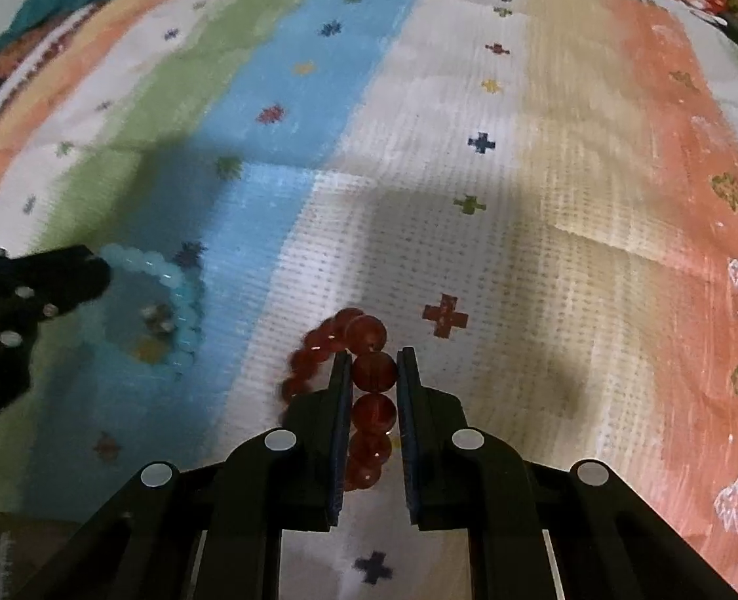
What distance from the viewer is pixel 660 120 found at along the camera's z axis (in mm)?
219

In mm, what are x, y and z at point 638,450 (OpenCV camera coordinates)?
(120, 71, 144)

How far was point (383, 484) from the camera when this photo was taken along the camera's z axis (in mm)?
153

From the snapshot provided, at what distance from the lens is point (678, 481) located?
0.14 metres

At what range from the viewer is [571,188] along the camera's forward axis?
0.20 meters

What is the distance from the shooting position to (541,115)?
0.736ft

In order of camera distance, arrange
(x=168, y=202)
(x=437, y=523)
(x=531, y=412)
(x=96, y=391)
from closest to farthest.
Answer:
(x=437, y=523) → (x=531, y=412) → (x=96, y=391) → (x=168, y=202)

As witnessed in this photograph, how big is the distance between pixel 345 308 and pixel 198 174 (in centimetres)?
13.6

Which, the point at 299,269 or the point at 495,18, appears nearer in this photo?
the point at 299,269

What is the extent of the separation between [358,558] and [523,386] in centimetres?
10.1

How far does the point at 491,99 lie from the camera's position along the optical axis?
0.765 feet

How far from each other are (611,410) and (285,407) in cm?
14.5

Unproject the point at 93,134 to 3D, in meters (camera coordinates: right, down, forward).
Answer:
(-0.238, -0.135, 0.264)

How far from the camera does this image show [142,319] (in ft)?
0.64

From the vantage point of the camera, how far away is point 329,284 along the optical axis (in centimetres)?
19.0

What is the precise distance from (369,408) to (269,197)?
0.14 meters

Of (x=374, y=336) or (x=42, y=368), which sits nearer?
(x=374, y=336)
